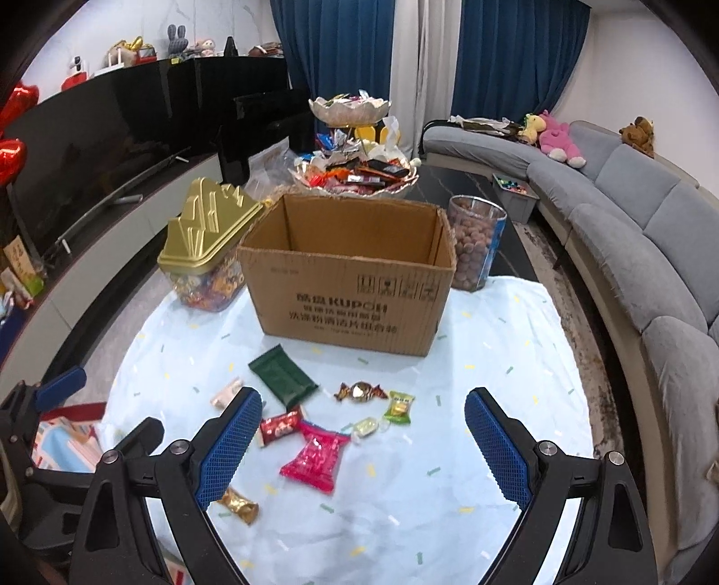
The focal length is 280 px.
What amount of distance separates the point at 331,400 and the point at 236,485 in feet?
0.512

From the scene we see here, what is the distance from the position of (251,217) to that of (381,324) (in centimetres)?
29.8

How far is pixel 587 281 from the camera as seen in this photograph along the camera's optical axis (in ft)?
2.958

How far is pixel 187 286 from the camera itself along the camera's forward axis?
1.238ft

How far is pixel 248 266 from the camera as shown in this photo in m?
0.289

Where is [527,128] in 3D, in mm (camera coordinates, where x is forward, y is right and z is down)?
(1713, 1424, -1580)

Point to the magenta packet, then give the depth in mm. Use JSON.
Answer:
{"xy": [317, 457], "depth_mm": 247}

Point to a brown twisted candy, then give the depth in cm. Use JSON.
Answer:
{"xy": [360, 392], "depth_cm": 31.4}

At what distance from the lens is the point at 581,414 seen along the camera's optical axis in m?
0.286

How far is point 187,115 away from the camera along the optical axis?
3.914ft

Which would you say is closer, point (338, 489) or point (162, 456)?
point (162, 456)

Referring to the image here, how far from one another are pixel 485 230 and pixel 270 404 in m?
0.387

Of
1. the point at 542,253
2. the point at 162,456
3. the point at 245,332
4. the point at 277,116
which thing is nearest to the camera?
the point at 162,456

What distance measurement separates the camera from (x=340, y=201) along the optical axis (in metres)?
0.370

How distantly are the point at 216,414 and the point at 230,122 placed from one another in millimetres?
1728

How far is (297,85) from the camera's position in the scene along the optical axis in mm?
2007

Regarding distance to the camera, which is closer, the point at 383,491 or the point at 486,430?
the point at 486,430

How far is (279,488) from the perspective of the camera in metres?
0.241

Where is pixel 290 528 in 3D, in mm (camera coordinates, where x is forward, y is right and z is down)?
(210, -74, 222)

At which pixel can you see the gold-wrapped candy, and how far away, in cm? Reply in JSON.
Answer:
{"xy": [238, 506], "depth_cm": 21.3}

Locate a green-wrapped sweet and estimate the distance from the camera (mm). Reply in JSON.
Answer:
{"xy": [398, 407], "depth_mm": 299}
